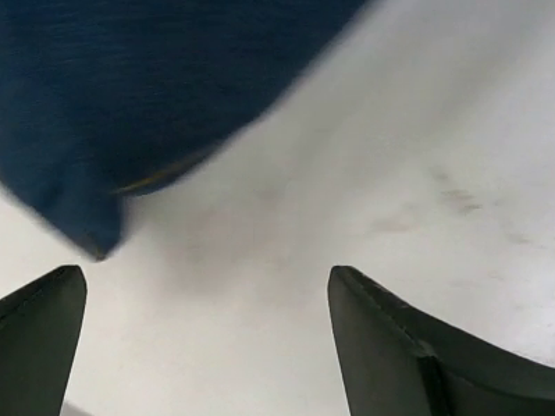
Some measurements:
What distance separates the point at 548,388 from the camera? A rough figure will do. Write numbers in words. seven centimetres
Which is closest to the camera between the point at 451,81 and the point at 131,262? the point at 451,81
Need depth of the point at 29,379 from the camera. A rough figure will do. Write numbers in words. ten centimetres
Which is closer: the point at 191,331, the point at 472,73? the point at 472,73
